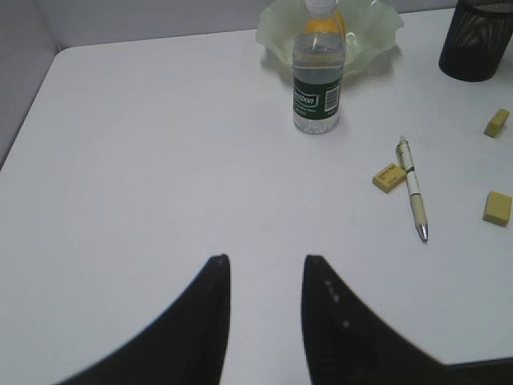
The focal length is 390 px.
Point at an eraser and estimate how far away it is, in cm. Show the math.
Position in the image: (393, 174)
Opposite edges: (377, 186), (402, 168)
Size in pixels = sqrt((402 - 377)^2 + (186 - 168)^2) = 31 px
Real size ≈ 3.6 cm
Distance from the camera = focal length * real size / size in pixels = 390 * 3.6 / 31 = 45.3 cm
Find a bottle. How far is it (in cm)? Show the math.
Position in the image: (319, 47)
Opposite edges: (293, 66), (342, 66)
Size in pixels = 342 - 293 = 49 px
Real size ≈ 5.4 cm
Distance from the camera = focal length * real size / size in pixels = 390 * 5.4 / 49 = 43.0 cm
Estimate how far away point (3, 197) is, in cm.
46.5
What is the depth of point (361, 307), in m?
0.088
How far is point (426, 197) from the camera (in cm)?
42.7
